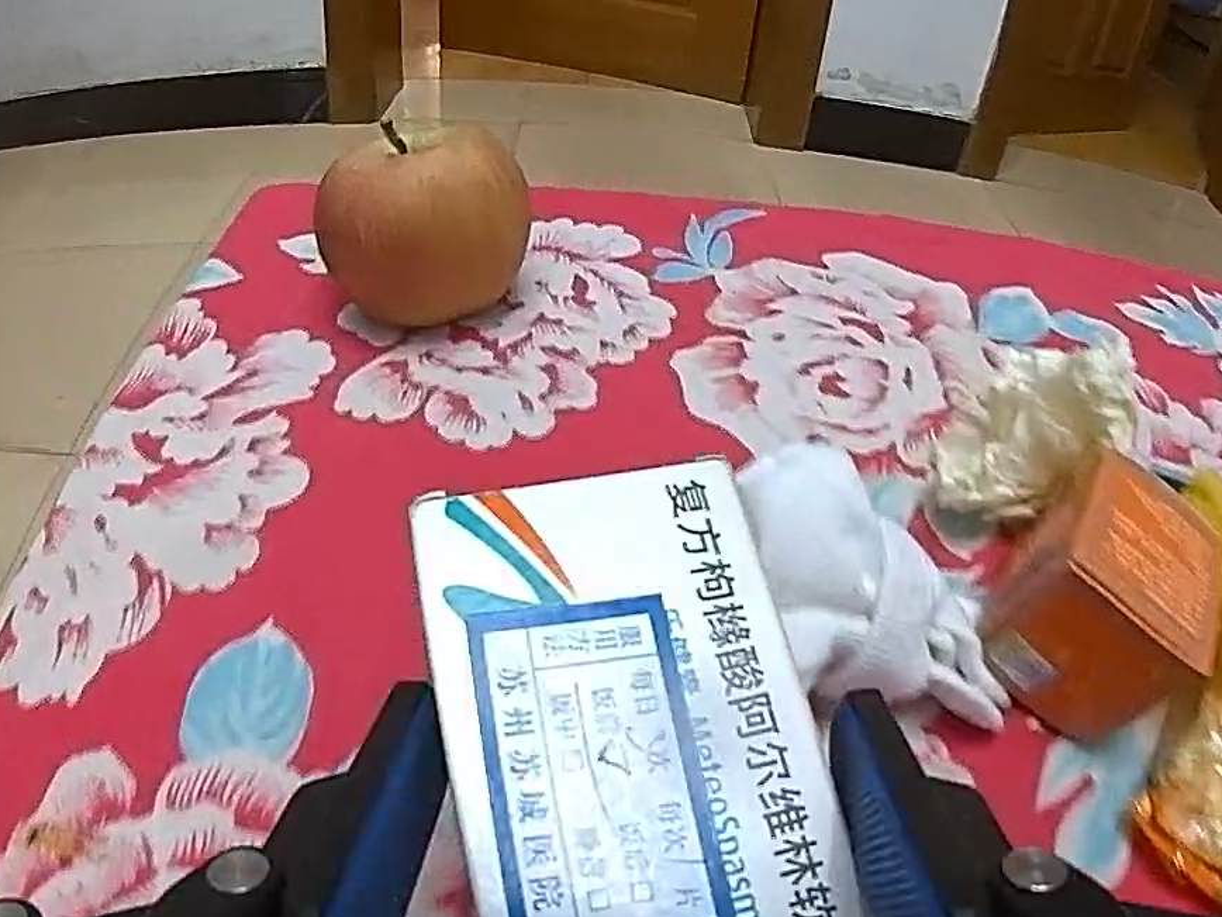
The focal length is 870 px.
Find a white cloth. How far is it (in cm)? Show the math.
Location: (866, 607)
Opposite edges: (806, 444), (908, 701)
Size in pixels = sqrt((908 - 806)^2 + (701 - 444)^2) = 277 px
Actual size ≈ 5.8 cm
Distance = focal length * actual size / size in pixels = 870 * 5.8 / 277 = 18.2 cm
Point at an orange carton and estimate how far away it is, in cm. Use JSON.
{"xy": [1100, 620], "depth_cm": 16.6}
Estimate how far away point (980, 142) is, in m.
1.662
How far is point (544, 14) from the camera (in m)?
1.803
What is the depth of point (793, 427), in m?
0.261
